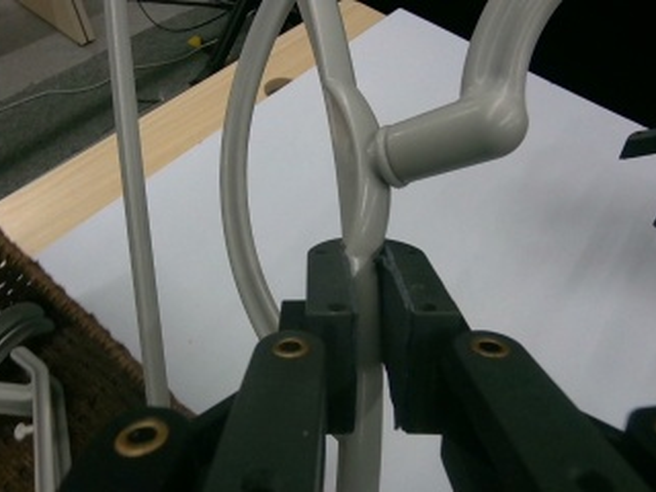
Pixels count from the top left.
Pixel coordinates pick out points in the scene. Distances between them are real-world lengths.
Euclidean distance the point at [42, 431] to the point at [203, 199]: 0.232 metres
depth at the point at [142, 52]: 1.546 metres
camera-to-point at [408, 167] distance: 0.090 metres
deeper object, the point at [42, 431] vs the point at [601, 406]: The point at [601, 406]
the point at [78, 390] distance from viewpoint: 0.323 metres
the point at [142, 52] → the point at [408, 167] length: 1.737 metres
